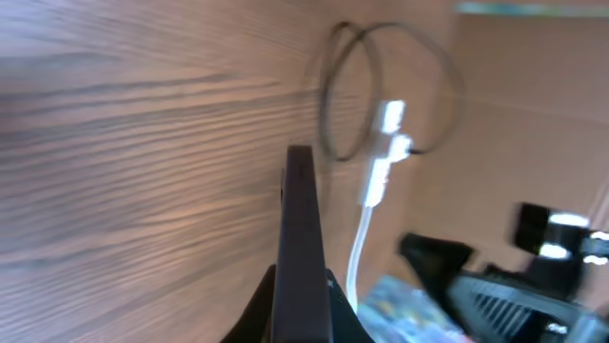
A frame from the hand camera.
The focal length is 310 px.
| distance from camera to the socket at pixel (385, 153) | 55.5 cm. |
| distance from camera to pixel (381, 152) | 56.4 cm. |
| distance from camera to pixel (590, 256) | 22.9 cm. |
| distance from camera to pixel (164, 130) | 23.4 cm. |
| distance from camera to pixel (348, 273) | 70.3 cm. |
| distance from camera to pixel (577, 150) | 71.5 cm. |
